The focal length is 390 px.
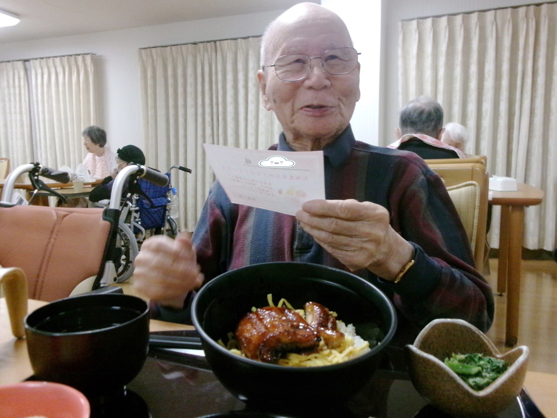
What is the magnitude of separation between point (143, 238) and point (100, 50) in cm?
312

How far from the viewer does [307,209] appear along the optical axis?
1.73 ft

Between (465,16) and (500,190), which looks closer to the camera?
(500,190)

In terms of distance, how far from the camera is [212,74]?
4.77 metres

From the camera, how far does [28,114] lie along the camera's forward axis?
5879 millimetres

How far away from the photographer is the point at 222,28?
4.75m

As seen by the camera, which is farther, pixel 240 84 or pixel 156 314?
pixel 240 84

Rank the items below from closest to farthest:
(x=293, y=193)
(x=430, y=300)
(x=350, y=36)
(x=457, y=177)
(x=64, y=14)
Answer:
1. (x=293, y=193)
2. (x=430, y=300)
3. (x=350, y=36)
4. (x=457, y=177)
5. (x=64, y=14)

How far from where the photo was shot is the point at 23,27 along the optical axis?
16.7ft

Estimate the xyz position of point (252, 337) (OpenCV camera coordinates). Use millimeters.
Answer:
(-29, 142, 424)

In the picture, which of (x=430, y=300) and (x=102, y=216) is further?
(x=102, y=216)

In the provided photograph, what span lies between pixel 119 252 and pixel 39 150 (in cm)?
477

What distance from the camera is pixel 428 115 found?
2.44 metres

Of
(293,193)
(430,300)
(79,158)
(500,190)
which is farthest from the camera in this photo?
(79,158)

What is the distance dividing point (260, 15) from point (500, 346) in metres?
4.17

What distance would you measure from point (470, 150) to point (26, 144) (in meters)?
6.19

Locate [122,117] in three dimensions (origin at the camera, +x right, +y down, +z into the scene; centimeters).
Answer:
(-221, -129, 546)

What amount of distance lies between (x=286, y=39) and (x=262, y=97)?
0.61 feet

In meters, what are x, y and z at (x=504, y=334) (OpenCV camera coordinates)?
(1.30, 0.72, 2.22)

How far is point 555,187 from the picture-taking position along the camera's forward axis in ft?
11.9

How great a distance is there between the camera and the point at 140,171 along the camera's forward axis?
1.53 m

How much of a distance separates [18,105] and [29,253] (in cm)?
585

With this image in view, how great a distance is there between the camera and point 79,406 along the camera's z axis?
34 centimetres
